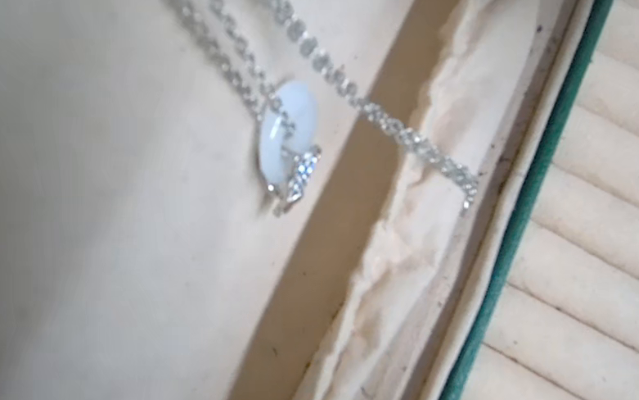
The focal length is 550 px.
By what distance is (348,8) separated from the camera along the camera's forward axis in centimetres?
7.8

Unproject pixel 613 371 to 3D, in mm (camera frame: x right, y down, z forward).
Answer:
(71, 39, 139)

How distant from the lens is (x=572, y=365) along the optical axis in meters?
0.138

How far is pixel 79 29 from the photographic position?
4.3 cm

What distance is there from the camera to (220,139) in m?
0.062

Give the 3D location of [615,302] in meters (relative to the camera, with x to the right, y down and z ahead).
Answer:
(0.074, 0.024, 0.144)

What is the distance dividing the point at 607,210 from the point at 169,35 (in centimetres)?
13.5

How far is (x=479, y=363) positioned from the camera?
5.22 inches

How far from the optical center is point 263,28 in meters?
0.063

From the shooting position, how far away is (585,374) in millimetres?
138

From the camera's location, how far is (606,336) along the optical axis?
0.473 ft

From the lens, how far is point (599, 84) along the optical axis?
0.534 ft

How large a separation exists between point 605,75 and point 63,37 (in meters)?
0.158

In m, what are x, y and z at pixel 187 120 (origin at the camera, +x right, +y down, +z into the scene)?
(-0.014, -0.008, 0.057)
